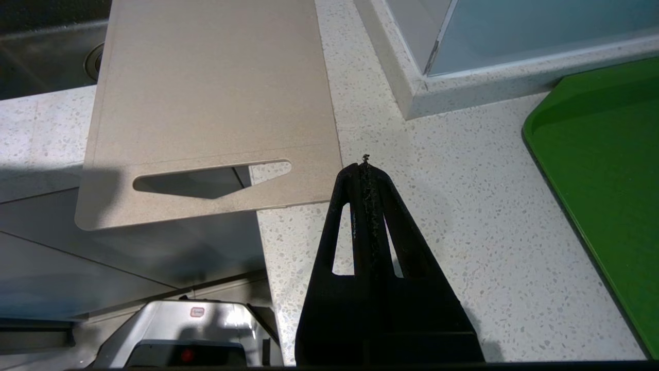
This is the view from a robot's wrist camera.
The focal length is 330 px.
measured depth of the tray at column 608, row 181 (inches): 12.8
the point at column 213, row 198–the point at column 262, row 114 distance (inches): 3.9
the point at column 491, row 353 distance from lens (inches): 10.4
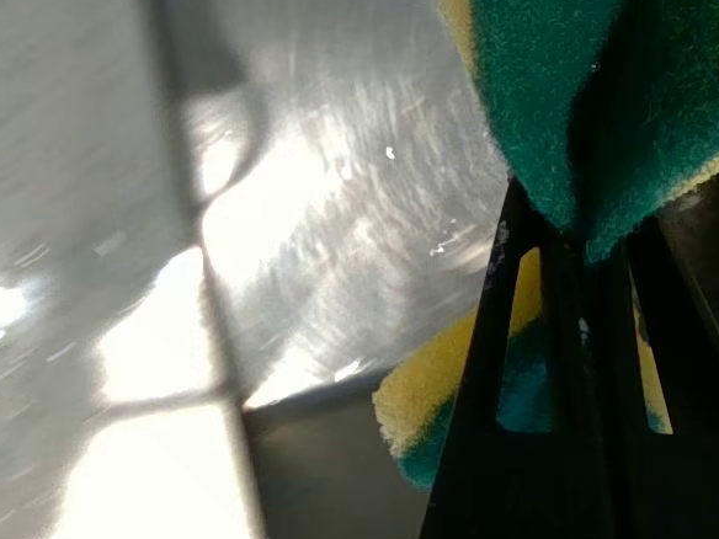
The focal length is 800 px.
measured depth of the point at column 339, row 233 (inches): 20.1
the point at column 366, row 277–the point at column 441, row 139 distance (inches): 4.0
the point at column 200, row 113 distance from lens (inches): 19.1
